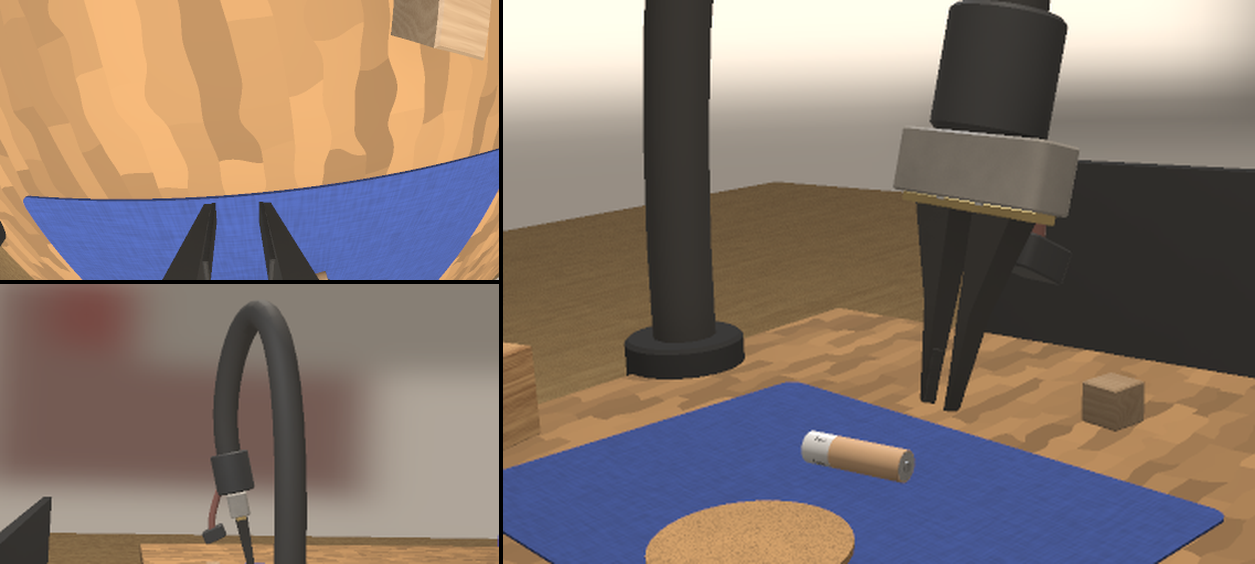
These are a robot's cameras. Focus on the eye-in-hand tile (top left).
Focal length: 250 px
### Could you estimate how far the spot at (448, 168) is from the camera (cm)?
11.0

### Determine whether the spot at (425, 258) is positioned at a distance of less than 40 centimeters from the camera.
Yes

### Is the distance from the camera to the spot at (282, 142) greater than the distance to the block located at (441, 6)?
Yes

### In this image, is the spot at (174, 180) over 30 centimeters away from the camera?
No

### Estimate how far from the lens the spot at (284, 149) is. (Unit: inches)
3.9

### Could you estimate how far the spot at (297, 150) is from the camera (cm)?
10.0

